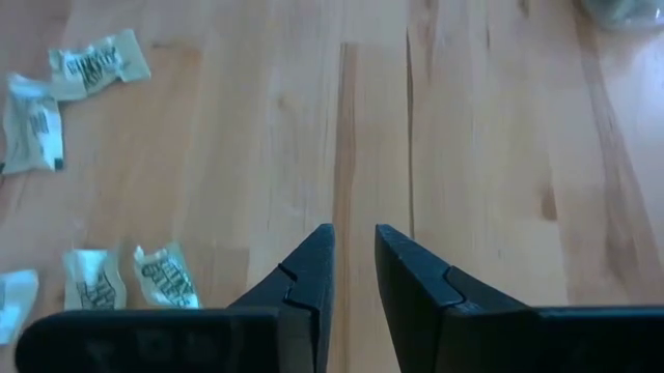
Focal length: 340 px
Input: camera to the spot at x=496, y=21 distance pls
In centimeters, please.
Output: 23.0 centimeters
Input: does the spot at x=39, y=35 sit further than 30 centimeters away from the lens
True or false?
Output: false
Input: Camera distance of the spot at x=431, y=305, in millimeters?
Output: 67 millimeters
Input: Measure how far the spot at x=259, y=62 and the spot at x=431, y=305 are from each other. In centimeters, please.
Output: 18.9 centimeters
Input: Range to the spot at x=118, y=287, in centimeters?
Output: 16.9 centimeters
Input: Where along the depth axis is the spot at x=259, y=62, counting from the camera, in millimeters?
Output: 213 millimeters
